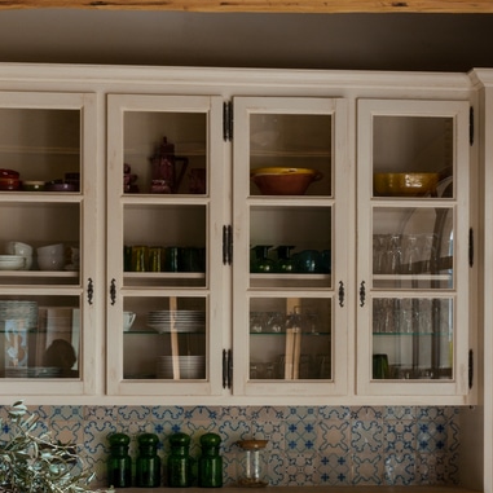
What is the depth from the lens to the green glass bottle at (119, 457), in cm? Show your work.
Opposite edges: (119, 433), (119, 488)
Physical span across the view ≈ 23.3 cm
Apparent span = 488 − 433 = 55 px
Focal length ≈ 1250 px
Depth = focal length × physical span ÷ apparent span = 1250 × 23.3 ÷ 55 = 529.5 cm
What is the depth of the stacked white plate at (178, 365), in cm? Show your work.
Opposite edges: (157, 367), (204, 367)
Physical span across the view ≈ 19.1 cm
Apparent span = 204 − 157 = 47 px
Depth = focal length × physical span ÷ apparent span = 1250 × 19.1 ÷ 47 = 508.0 cm
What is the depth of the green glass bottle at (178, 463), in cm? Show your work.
Opposite edges: (180, 433), (179, 487)
Physical span across the view ≈ 23.3 cm
Apparent span = √((180 − 179)² + (487 − 433)²) = 54 px
Depth = focal length × physical span ÷ apparent span = 1250 × 23.3 ÷ 54 = 539.4 cm
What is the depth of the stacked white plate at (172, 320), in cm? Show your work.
Opposite edges: (148, 321), (204, 321)
Physical span across the view ≈ 22.7 cm
Apparent span = 204 − 148 = 56 px
Depth = focal length × physical span ÷ apparent span = 1250 × 22.7 ÷ 56 = 506.7 cm
